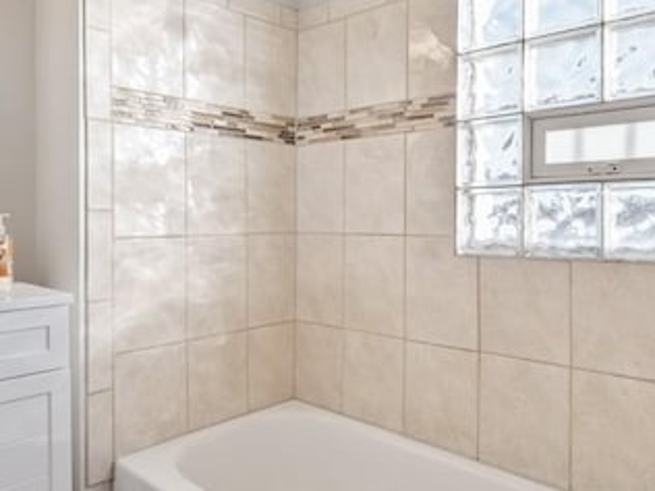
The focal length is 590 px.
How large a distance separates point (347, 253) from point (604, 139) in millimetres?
953

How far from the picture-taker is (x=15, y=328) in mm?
1431

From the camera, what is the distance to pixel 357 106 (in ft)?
6.94

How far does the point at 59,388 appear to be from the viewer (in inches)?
59.9

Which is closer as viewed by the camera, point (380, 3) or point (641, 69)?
point (641, 69)

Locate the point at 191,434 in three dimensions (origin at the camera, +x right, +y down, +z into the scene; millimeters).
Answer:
(-470, 644, 2016)

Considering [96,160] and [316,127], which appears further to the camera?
[316,127]

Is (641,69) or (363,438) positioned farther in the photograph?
(363,438)

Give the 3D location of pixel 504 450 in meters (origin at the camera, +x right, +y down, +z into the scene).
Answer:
(0.52, 0.61, 1.80)

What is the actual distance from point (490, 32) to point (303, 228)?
100 centimetres

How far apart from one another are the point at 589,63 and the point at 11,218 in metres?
1.78

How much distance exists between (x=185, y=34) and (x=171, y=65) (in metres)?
0.13

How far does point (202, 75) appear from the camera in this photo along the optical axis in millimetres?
2005

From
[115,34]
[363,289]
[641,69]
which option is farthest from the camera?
[363,289]

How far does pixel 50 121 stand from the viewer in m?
1.82

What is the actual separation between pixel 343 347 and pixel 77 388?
3.08ft

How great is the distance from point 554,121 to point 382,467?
121cm

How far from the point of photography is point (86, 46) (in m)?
1.70

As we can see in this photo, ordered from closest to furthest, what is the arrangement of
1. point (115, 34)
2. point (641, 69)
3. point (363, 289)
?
point (641, 69) < point (115, 34) < point (363, 289)

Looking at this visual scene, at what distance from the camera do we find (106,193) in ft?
5.80

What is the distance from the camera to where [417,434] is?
201cm

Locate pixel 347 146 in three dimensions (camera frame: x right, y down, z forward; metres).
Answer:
(0.07, -0.37, 2.15)

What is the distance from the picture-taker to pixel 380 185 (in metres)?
2.06
